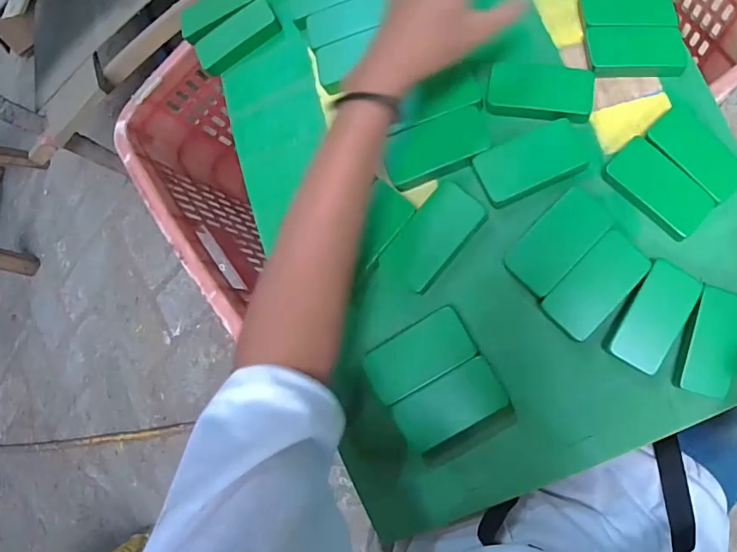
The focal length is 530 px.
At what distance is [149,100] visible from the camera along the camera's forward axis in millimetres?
535

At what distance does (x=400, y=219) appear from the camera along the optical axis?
0.40m

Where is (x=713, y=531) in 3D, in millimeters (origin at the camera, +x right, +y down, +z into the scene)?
(292, 220, 346)

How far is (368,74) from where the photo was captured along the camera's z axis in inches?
12.76

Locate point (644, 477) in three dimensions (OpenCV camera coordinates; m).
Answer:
(0.244, 0.181, 0.403)

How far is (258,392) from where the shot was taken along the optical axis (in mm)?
287

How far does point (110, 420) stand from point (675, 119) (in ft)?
3.35

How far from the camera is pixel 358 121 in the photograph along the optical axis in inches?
12.60

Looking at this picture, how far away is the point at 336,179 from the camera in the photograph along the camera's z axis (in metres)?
0.32

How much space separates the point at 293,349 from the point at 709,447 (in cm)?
37.7

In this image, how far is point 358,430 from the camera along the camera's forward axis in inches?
15.99

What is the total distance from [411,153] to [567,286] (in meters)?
0.16

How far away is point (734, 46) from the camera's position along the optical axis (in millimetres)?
435

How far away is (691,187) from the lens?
1.126 feet

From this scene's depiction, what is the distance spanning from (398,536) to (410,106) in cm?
34.6

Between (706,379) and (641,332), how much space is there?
61 millimetres

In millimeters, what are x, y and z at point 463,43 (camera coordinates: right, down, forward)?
(50, -151, 315)

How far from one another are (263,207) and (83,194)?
82.0cm
